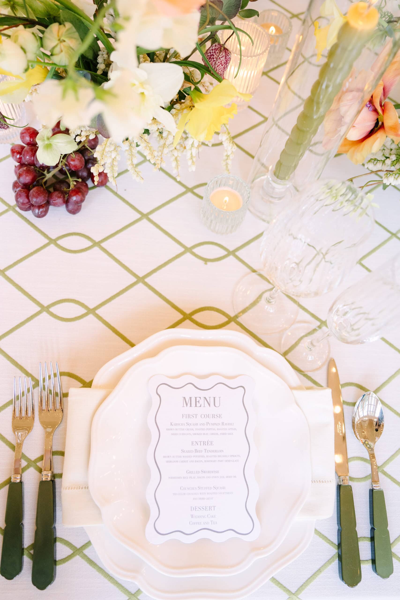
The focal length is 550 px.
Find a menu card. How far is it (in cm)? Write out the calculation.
Position in the image: (202, 459)
Opposite edges: (202, 378), (202, 537)
Size in pixels = 537 - 378 = 159 px
Real size ≈ 15.9 cm
Depth = focal length · real size / size in pixels = 550 · 15.9 / 159 = 55.0 cm
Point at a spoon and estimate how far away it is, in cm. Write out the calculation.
Position in the image: (377, 500)
Opposite edges: (366, 391), (384, 577)
Size in pixels = √((384 - 366)² + (577 - 391)²) = 187 px
Real size ≈ 20.5 cm
Depth = focal length · real size / size in pixels = 550 · 20.5 / 187 = 60.3 cm
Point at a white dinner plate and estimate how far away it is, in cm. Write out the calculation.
Position in the image: (133, 468)
Opposite edges: (90, 465), (308, 459)
Size in pixels = √((308 - 90)² + (465 - 459)²) = 218 px
Real size ≈ 22.0 cm
Depth = focal length · real size / size in pixels = 550 · 22.0 / 218 = 55.5 cm
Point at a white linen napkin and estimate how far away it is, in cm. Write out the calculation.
Position in the image: (80, 455)
Opposite edges: (66, 459), (332, 450)
Size in pixels = √((332 - 66)² + (459 - 450)²) = 266 px
Real size ≈ 27.1 cm
Depth = focal length · real size / size in pixels = 550 · 27.1 / 266 = 56.0 cm
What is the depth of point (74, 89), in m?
0.396
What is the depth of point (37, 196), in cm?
66.6
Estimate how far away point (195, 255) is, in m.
0.715
